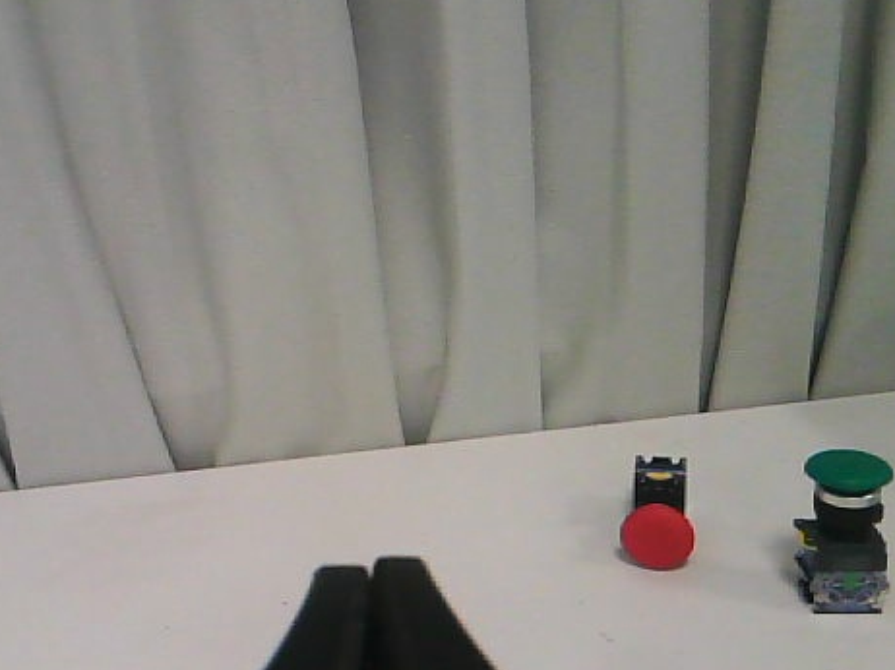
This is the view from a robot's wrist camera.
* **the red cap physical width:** 38 mm
